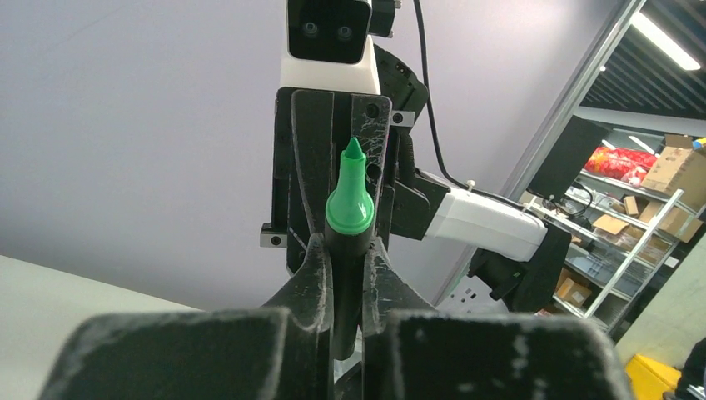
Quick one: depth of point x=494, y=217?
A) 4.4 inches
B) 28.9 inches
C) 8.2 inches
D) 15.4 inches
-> D
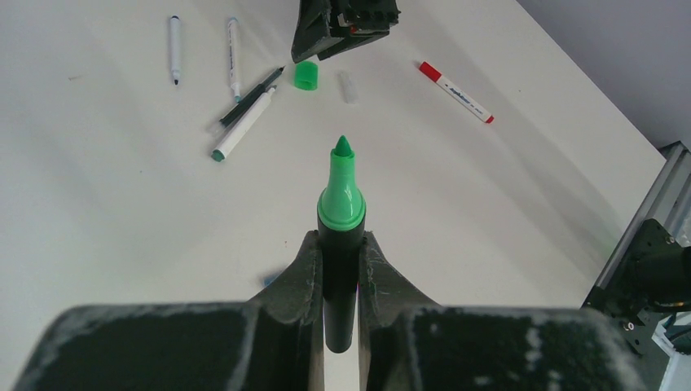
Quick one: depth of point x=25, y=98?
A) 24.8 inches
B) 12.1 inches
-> B
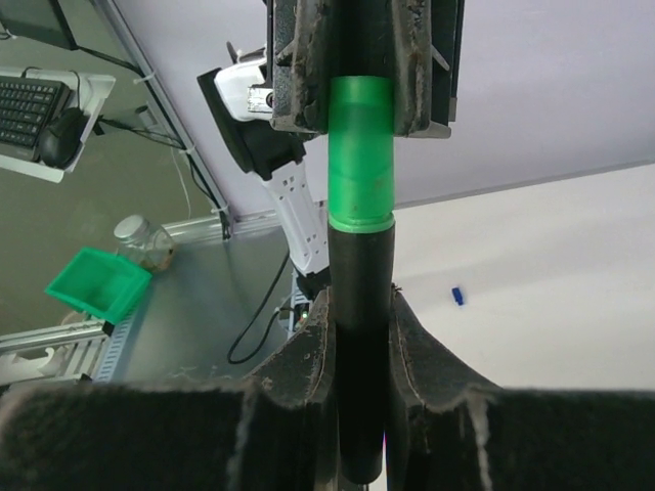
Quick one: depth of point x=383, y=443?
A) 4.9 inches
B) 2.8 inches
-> A
